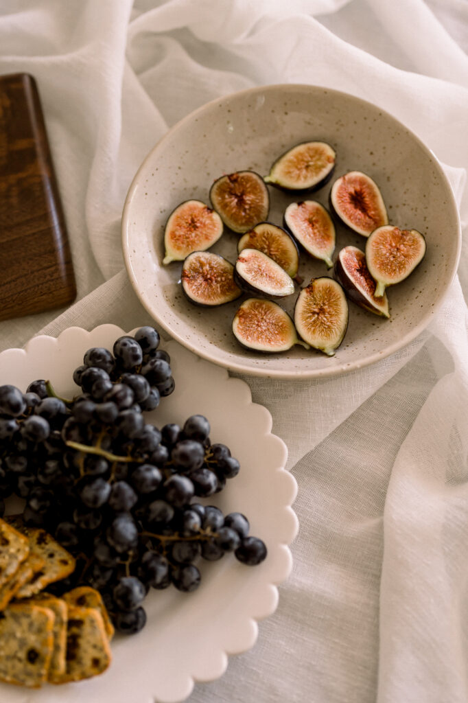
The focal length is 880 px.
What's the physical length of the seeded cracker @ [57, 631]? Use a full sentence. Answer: Measured along its longest side, the seeded cracker @ [57, 631] is about 4.6 cm.
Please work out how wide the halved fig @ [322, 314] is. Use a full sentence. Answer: The real-world width of the halved fig @ [322, 314] is close to 3.6 cm.
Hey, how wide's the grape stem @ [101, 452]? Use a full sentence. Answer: The physical width of the grape stem @ [101, 452] comes out to 0.4 cm.
